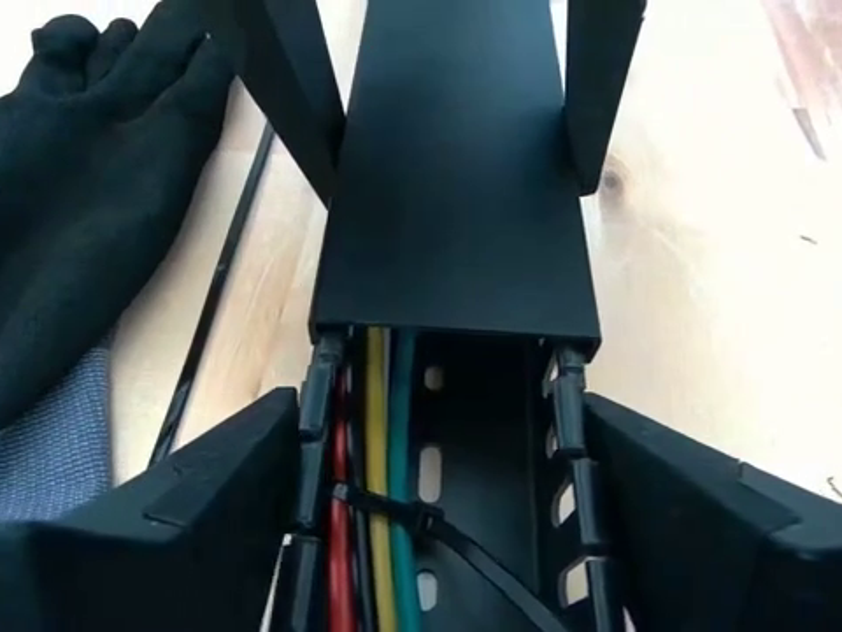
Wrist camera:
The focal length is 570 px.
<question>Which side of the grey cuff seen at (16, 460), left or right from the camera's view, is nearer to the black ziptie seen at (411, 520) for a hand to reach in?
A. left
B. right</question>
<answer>B</answer>
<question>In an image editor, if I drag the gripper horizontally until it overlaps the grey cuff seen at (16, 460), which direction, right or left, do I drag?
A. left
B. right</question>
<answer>A</answer>
